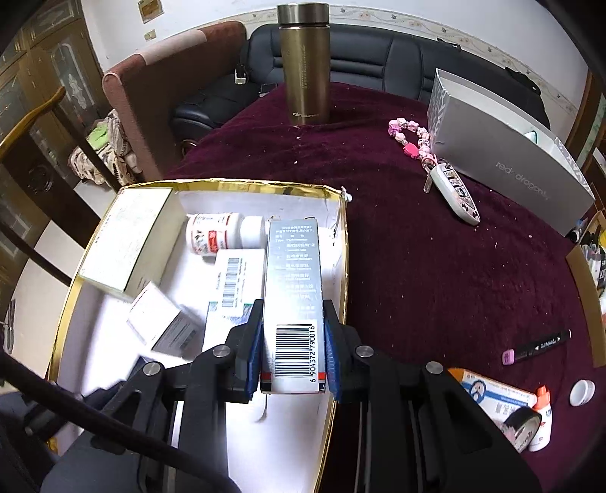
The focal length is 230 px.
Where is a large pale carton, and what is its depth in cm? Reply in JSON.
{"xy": [121, 239], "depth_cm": 15.7}
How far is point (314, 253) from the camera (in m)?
0.118
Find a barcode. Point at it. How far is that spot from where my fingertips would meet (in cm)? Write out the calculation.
Where the fingertips would meet: at (292, 313), depth ≈ 12.9 cm
Barcode: at (293, 350), depth ≈ 9.2 cm
Forward = object depth − fingertip depth = 9.2 − 12.9 = -3.7 cm
Right of the fingertips ≈ 0.0 cm
Down from the fingertips ≈ 0.6 cm
Straight-line distance = √(forward² + right² + down²) = √((-3.7)² + 0.0² + 0.6²) = 3.7 cm
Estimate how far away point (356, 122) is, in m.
0.299
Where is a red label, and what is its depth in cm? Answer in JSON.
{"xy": [220, 235], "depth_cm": 16.6}
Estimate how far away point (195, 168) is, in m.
0.262
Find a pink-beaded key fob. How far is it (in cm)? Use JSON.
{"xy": [455, 190], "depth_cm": 19.2}
